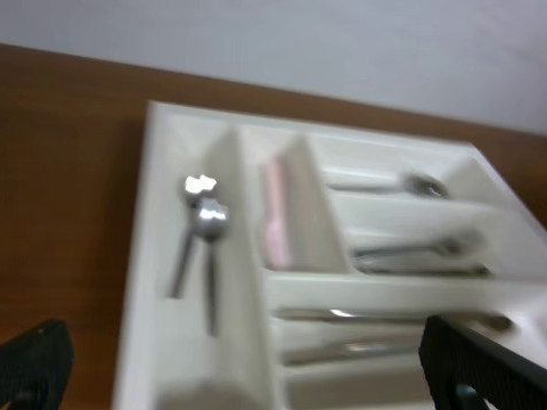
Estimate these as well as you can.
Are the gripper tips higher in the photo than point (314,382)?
Yes.
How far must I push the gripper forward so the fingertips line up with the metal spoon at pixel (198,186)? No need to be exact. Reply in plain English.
Close to 278 millimeters.
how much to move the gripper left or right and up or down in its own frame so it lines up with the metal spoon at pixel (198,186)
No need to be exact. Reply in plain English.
Shift 52 millimeters left and 77 millimeters down.
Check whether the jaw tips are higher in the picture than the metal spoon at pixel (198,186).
No.
